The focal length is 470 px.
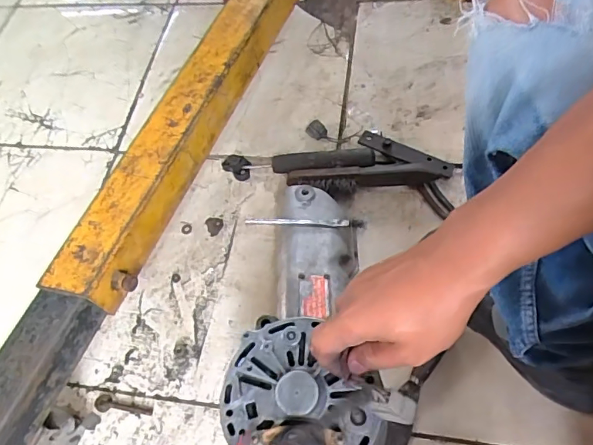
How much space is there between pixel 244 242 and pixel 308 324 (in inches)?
12.68

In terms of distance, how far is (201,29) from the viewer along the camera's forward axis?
3.107ft

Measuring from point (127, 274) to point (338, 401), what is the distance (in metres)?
0.32

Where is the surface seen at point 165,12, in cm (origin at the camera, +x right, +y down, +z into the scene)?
(-27.4, -43.9, 97.5)

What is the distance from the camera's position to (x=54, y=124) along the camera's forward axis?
0.85 metres

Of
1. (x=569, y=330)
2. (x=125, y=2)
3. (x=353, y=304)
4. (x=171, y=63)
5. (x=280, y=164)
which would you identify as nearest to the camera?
(x=353, y=304)

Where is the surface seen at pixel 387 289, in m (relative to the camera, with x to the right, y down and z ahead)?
(0.058, 0.043, 0.301)

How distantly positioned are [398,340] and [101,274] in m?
0.37

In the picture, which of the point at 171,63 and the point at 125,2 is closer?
the point at 171,63

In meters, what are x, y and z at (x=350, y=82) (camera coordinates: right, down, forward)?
(0.097, -0.252, 0.841)

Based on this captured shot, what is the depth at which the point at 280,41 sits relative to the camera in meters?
0.90

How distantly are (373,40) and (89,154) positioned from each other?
1.807ft

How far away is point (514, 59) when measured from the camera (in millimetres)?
318

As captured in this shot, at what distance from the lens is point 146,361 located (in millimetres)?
643

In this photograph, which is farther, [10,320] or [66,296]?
[10,320]

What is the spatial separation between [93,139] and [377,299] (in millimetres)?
704

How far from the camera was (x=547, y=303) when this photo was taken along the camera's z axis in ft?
1.50

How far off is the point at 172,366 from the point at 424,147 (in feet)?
1.64

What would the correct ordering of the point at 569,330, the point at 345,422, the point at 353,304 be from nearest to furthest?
the point at 353,304 → the point at 345,422 → the point at 569,330

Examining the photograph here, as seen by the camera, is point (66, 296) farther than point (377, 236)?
No

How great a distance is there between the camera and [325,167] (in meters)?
0.73

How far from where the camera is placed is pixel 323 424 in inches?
14.71

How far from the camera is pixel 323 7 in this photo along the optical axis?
0.94 m
